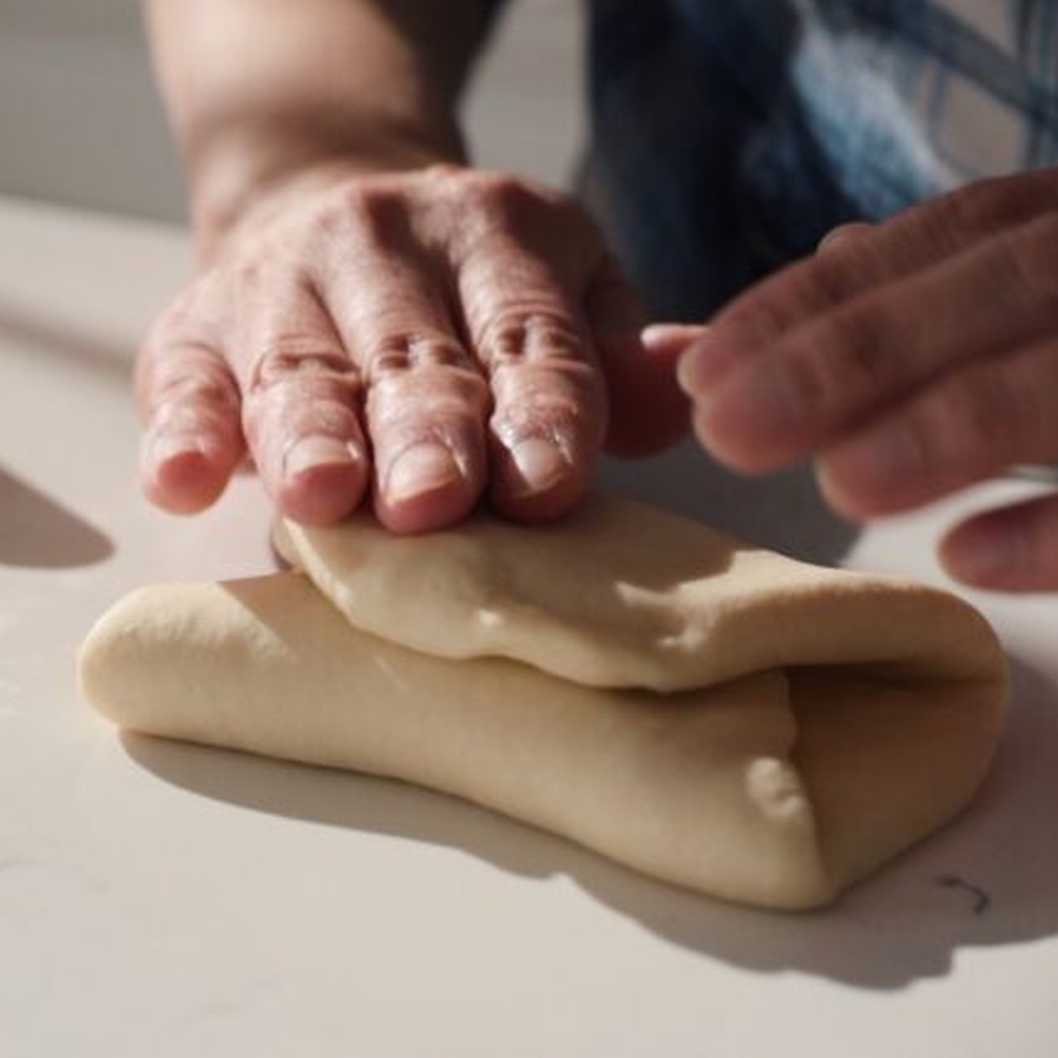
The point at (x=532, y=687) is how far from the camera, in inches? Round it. About 21 inches.
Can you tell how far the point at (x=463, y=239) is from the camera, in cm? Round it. About 64 centimetres.
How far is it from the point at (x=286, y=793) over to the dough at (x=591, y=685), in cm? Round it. About 6 centimetres.
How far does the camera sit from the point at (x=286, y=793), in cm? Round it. About 53 centimetres.
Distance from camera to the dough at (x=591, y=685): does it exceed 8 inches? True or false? True.
